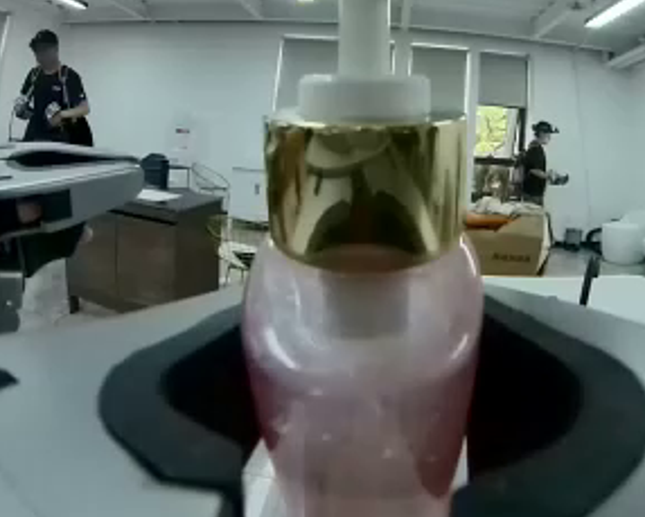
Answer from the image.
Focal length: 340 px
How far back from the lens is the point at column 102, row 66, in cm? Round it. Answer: about 422 centimetres
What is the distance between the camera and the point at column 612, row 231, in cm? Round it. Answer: about 302 centimetres
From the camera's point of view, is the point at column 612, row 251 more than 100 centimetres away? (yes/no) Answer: yes
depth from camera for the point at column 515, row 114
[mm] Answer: about 3548 millimetres
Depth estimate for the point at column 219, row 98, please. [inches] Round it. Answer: about 160 inches
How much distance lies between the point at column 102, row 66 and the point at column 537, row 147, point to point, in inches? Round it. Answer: about 237 inches
